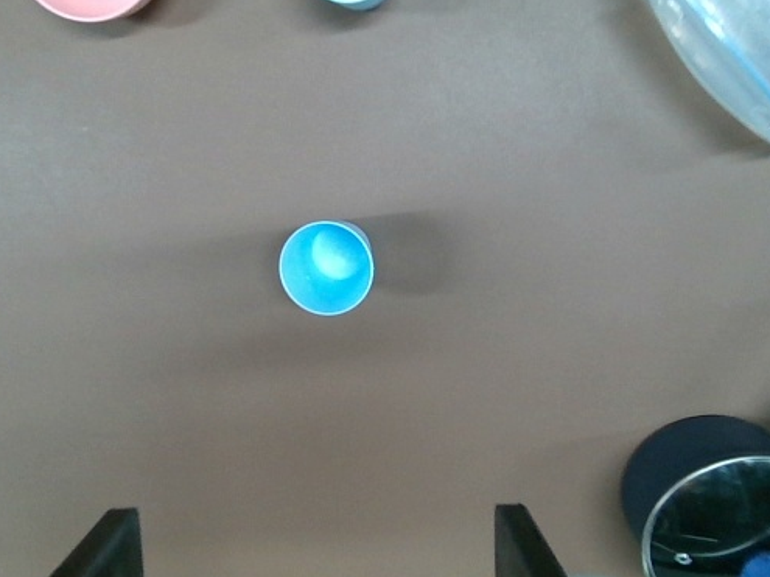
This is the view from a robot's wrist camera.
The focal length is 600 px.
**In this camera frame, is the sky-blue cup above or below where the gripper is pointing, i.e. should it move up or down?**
up

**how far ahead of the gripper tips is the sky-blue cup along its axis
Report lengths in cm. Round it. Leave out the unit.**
41

